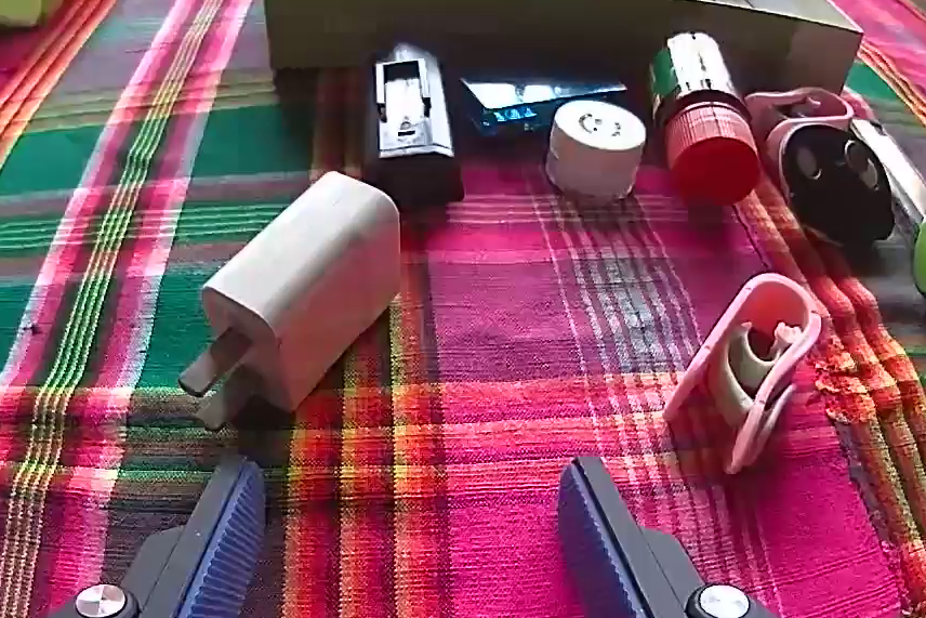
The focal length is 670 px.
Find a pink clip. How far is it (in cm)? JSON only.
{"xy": [748, 367], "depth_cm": 13.2}
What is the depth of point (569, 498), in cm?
11.2
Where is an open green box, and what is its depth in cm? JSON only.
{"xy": [553, 15], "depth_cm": 21.6}
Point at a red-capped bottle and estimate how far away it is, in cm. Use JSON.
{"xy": [704, 118], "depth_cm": 17.2}
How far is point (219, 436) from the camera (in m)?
0.13
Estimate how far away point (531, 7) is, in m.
0.21
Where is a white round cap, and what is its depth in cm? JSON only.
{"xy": [593, 150], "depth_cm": 17.3}
